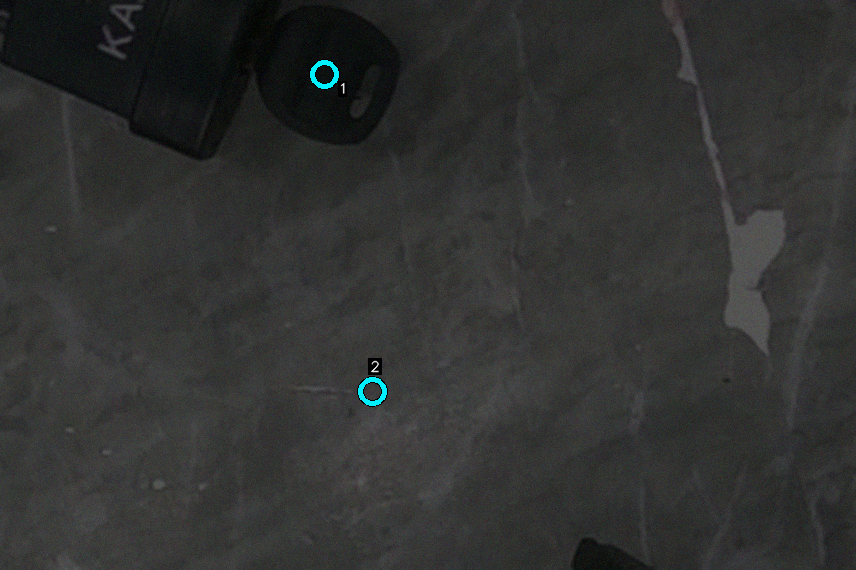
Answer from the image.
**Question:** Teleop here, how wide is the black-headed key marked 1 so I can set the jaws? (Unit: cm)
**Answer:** 2.8 cm.

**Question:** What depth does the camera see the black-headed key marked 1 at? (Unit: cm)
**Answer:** 24.0 cm.

